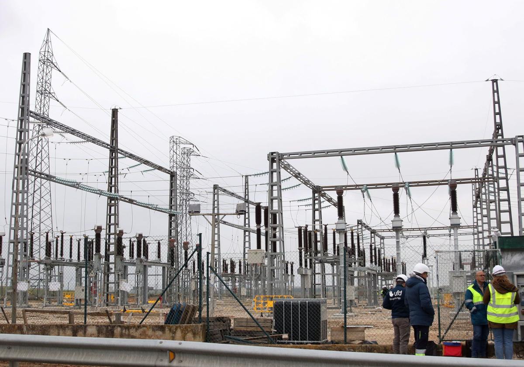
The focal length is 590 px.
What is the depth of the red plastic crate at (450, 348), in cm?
906.2
